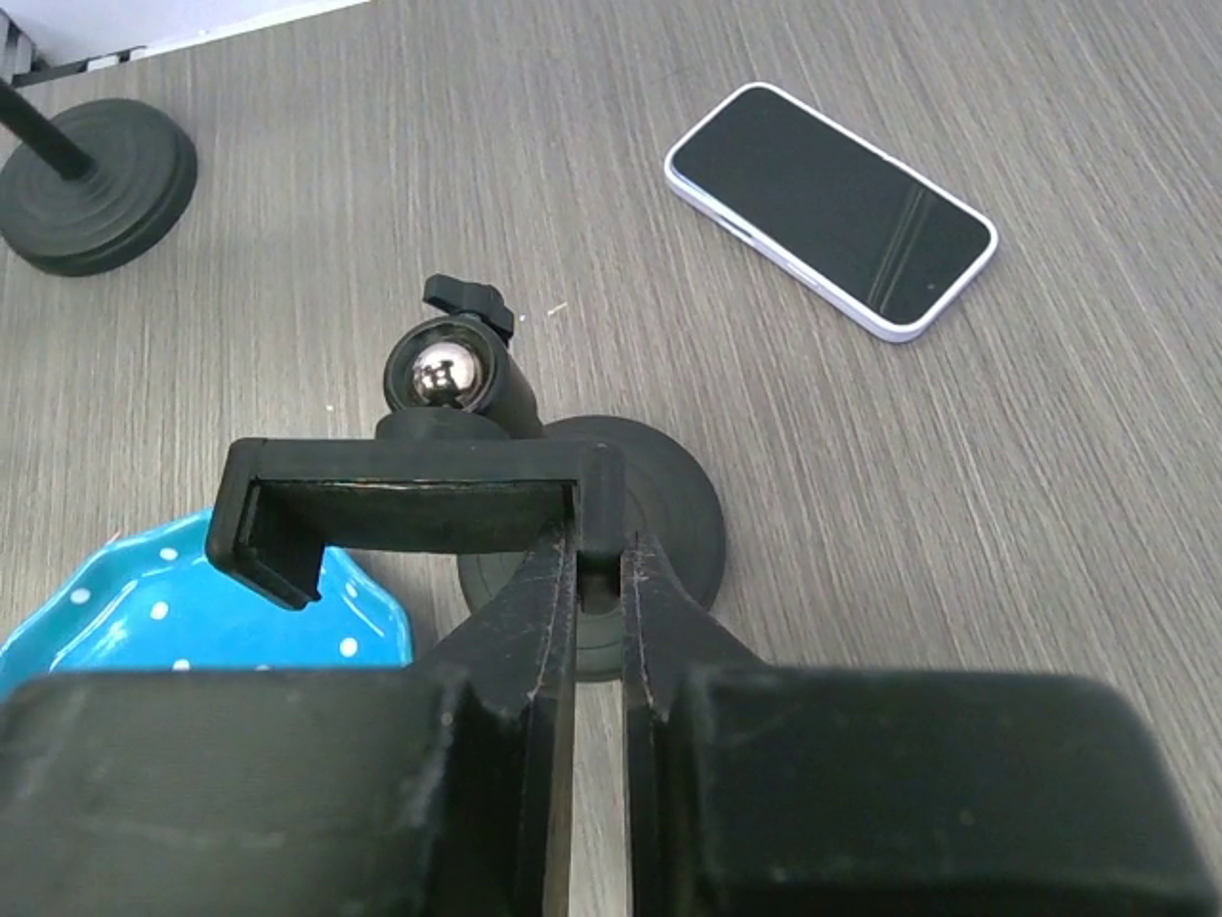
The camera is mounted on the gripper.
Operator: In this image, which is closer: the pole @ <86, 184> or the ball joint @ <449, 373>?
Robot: Between the pole @ <86, 184> and the ball joint @ <449, 373>, the one closer to the camera is the ball joint.
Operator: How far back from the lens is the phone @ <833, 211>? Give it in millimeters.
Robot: From where the picture was taken, the phone @ <833, 211> is about 347 mm away.
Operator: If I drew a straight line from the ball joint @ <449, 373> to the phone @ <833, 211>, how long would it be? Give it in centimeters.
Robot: Measured in 3D, the distance from the ball joint @ <449, 373> to the phone @ <833, 211> is 24.9 cm.
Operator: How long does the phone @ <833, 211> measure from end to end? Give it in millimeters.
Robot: The actual length of the phone @ <833, 211> is close to 151 mm.
